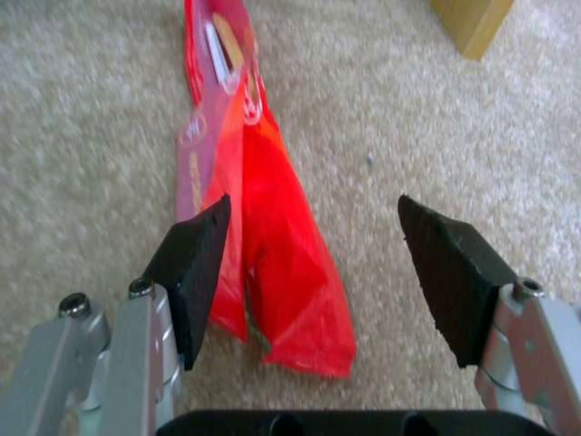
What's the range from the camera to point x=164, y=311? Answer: Maybe 7.5 centimeters.
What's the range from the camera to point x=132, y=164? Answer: Maybe 16.3 centimeters.
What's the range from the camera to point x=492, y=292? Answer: Maybe 7.8 centimeters.
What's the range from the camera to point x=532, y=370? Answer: Maybe 6.7 centimeters.
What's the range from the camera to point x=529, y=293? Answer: Maybe 7.2 centimeters.
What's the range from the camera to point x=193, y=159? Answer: Maybe 15.8 centimeters.
